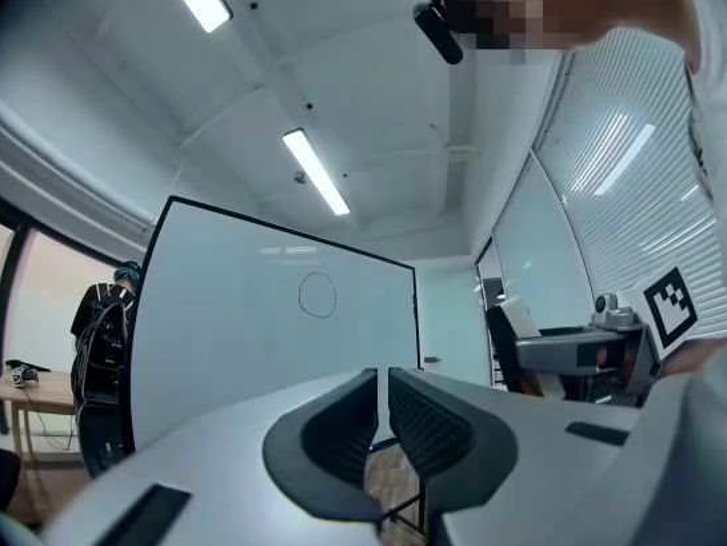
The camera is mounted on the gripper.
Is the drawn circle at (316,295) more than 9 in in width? no
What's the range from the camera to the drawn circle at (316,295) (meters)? 0.745 m
